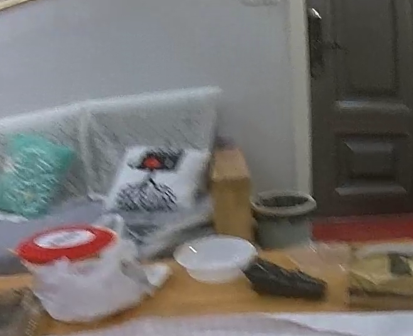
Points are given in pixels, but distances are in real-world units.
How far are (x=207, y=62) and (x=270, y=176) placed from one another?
65.3 centimetres

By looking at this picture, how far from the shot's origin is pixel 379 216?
7.078 feet

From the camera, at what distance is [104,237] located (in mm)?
620

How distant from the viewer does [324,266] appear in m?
0.655

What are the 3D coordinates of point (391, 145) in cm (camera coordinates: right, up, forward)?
(107.3, 17.5, 209.0)

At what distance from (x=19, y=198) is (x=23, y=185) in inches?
2.58

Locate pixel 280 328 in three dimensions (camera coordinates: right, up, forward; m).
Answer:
(0.099, -0.214, 0.479)

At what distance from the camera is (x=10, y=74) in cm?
183.6

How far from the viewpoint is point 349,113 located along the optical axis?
6.777ft

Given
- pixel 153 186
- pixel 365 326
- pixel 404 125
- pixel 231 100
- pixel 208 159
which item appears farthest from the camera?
pixel 404 125

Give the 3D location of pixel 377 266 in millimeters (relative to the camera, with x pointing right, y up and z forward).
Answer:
(248, -135, 503)

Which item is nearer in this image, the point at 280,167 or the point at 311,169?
the point at 280,167

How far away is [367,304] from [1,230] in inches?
59.39

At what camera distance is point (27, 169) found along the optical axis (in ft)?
5.482

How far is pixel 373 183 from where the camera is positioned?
6.996ft

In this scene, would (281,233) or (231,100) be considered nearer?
(281,233)

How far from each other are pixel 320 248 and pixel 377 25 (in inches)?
69.05

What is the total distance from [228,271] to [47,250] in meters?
0.300

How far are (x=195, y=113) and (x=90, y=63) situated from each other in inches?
23.90

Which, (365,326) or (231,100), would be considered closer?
(365,326)

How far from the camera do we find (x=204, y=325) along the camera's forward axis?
0.502 meters

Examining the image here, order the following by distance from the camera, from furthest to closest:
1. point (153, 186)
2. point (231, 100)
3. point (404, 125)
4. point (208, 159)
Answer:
point (404, 125)
point (231, 100)
point (208, 159)
point (153, 186)

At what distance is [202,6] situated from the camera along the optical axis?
178.1cm
